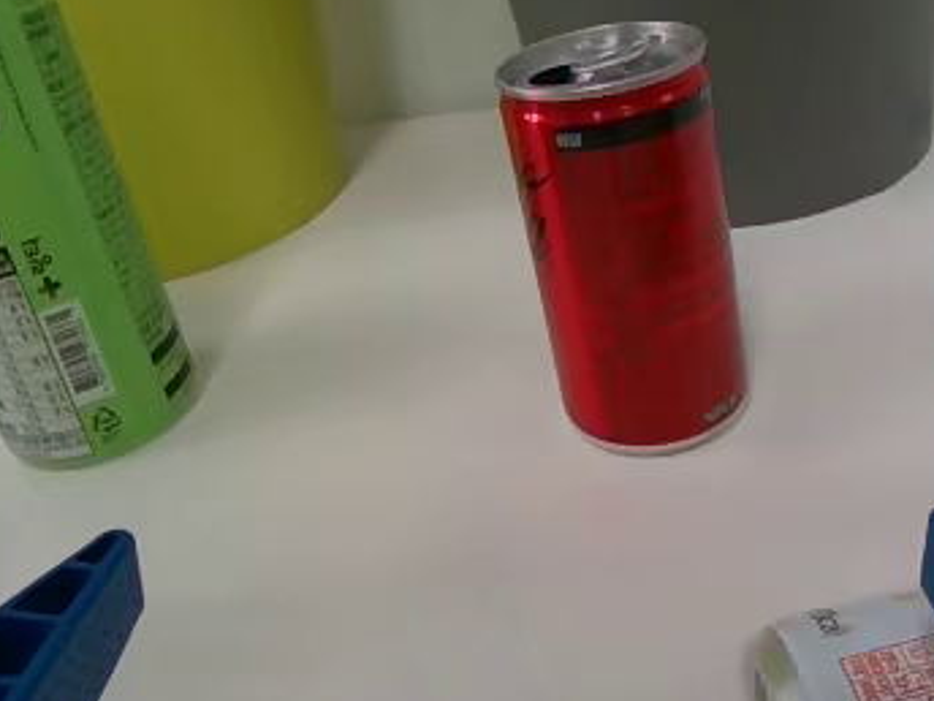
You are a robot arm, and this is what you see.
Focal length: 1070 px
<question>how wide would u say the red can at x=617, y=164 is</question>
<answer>4.9 centimetres</answer>
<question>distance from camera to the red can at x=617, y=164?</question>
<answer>25.0 centimetres</answer>
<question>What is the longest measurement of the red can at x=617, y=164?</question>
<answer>11.2 centimetres</answer>
